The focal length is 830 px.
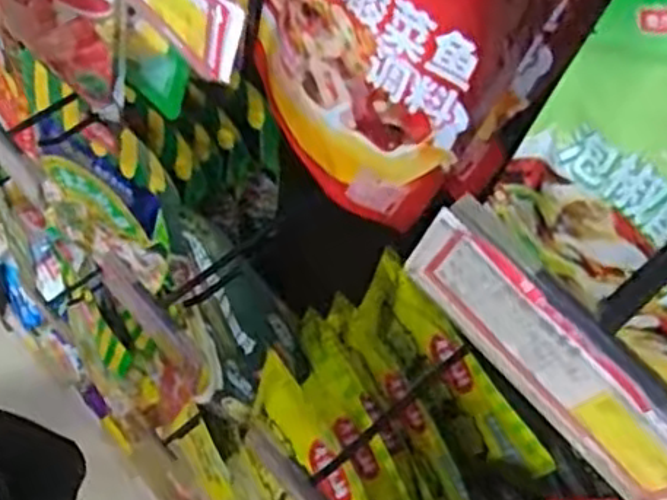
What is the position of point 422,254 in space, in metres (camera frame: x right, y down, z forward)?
(0.025, 0.002, 0.259)

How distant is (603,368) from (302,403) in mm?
430

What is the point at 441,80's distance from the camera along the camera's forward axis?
466mm

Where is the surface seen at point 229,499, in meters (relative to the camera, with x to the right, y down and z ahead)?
(-0.123, 0.288, 0.941)

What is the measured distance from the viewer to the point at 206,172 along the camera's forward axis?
71.0 centimetres

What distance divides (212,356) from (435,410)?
0.20 m

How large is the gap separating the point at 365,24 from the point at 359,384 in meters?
0.27

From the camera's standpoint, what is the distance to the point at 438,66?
0.46m

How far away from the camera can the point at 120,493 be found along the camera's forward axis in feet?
4.43

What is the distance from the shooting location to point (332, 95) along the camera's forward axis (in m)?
0.53

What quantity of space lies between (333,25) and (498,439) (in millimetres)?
336

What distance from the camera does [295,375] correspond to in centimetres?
63.8

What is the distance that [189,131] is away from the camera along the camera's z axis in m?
0.69

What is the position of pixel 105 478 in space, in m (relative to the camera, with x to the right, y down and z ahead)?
(-0.387, 0.387, 1.345)

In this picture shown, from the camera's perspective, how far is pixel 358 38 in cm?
48.2

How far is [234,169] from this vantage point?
2.444 feet

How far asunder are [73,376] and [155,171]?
2.653ft
